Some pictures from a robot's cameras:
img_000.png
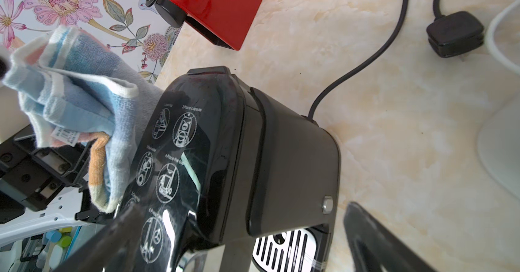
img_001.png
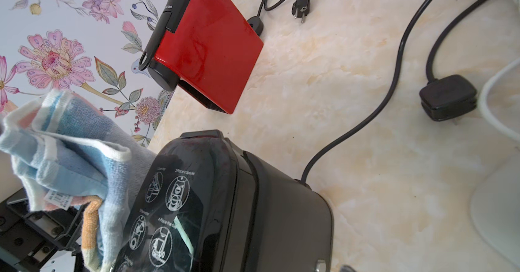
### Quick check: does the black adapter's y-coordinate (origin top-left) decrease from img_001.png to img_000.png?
Yes

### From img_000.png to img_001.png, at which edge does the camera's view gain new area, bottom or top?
Top

